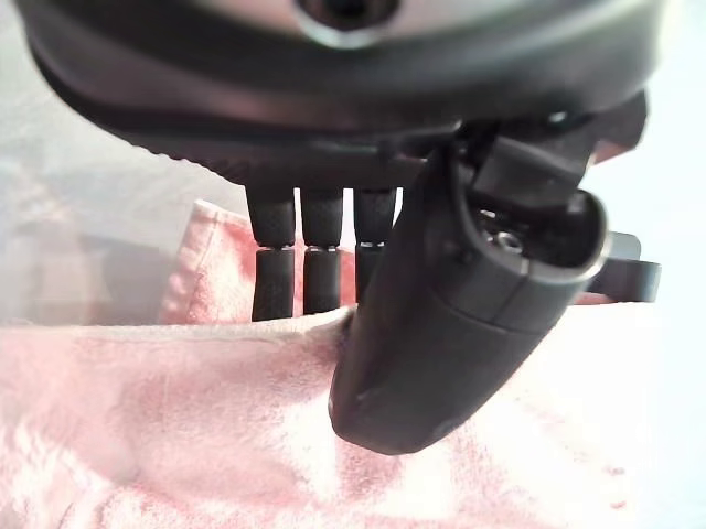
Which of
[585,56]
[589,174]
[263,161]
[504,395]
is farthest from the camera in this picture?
[589,174]

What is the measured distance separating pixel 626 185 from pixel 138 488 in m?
0.311

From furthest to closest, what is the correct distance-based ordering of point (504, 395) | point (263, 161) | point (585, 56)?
point (504, 395) > point (263, 161) > point (585, 56)

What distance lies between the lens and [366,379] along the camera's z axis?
0.073m

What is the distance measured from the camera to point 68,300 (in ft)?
0.738

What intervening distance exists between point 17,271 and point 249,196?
22.0 cm

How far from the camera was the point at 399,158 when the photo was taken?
6.6 centimetres

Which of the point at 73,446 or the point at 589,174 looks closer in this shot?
the point at 73,446

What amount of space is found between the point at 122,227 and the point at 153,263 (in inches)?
1.23

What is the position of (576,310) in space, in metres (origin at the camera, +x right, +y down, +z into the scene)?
(0.098, 0.015, 0.146)

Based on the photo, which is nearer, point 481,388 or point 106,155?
point 481,388

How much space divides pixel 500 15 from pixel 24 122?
0.307m

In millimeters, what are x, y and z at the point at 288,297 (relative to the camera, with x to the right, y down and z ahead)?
(-27, 8, 139)

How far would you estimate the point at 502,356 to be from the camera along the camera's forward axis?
5.6 cm

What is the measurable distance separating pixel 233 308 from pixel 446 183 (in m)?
0.151

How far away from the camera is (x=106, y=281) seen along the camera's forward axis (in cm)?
22.4

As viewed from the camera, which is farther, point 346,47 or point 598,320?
point 598,320

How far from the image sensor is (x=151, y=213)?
21.9cm

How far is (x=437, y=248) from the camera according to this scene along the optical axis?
0.053 metres

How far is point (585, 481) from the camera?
143 mm

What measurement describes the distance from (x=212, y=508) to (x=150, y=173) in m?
0.198

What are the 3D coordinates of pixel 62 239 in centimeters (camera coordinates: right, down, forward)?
(-19.7, -2.6, 22.3)

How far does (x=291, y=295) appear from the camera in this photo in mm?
141
